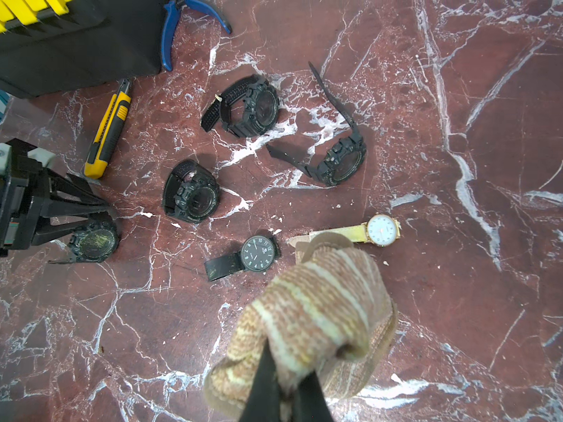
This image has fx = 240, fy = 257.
Compared with the point at [48, 253], is the point at [241, 137] closer to the camera?
A: No
B: Yes

B

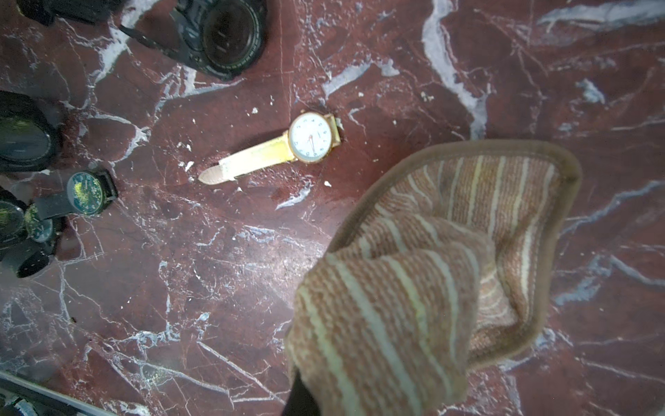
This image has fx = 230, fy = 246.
Compared with the point at [123, 65], is the point at [491, 85] closer to the camera?
A: Yes
B: No

A

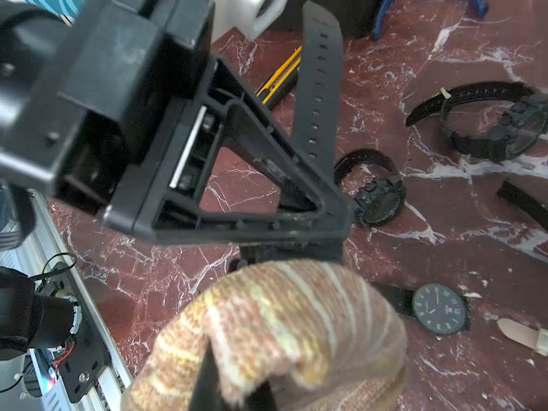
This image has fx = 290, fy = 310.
Compared with the point at [545, 320], is the point at [236, 21] closer to the camera?
A: Yes
B: No

A

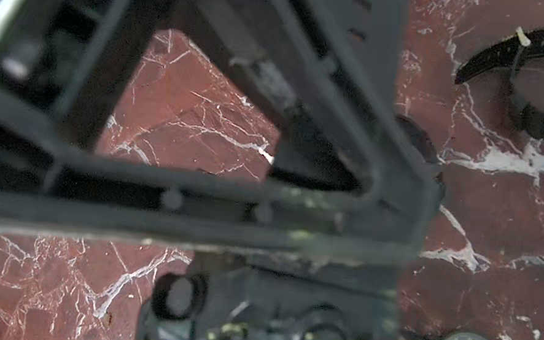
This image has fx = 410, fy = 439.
Compared with the point at [438, 107], is the point at [328, 65] closer to the camera?
A: Yes
B: No

A

